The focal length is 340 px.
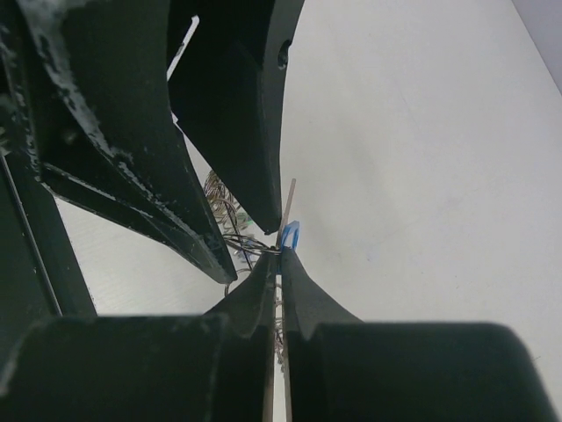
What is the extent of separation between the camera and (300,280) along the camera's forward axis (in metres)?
0.104

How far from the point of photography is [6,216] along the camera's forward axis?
1.134 feet

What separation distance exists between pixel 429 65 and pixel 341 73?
13.6cm

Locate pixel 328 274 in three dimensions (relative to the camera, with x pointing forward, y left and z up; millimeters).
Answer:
(402, -55, -69)

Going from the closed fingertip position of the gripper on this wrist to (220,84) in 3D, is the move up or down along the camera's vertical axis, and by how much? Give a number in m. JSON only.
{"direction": "up", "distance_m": 0.063}

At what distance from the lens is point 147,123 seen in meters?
0.076

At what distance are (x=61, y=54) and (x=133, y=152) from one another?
0.027 m

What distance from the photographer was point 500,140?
48.2 cm

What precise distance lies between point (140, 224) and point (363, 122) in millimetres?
375

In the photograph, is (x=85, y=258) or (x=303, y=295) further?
(x=85, y=258)

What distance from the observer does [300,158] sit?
0.420 meters

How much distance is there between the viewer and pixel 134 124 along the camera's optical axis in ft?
0.239

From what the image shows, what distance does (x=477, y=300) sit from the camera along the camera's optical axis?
43.3 centimetres

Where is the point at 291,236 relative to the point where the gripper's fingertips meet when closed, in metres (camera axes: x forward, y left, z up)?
(0.006, -0.005, 0.008)

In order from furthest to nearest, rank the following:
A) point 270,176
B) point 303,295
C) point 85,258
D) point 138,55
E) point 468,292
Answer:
point 468,292 → point 85,258 → point 270,176 → point 303,295 → point 138,55

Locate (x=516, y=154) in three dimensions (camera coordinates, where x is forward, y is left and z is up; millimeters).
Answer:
(483, -334, 87)

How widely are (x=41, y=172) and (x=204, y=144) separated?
6.1 cm

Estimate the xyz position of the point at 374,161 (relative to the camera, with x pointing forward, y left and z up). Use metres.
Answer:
(0.438, -0.118, 0.069)

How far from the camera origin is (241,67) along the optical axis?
109 millimetres

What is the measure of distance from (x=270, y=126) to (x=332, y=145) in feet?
1.046

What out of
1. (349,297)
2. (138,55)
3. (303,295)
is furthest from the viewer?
(349,297)

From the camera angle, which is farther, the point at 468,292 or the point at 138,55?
the point at 468,292

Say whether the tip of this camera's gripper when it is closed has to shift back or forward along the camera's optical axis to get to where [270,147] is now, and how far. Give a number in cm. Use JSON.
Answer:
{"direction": "back", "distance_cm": 2.0}

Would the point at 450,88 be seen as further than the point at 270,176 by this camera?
Yes

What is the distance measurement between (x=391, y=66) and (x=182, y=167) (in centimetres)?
45.5

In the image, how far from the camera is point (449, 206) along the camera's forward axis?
1.469 feet

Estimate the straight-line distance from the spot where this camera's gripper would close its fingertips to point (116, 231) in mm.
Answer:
279
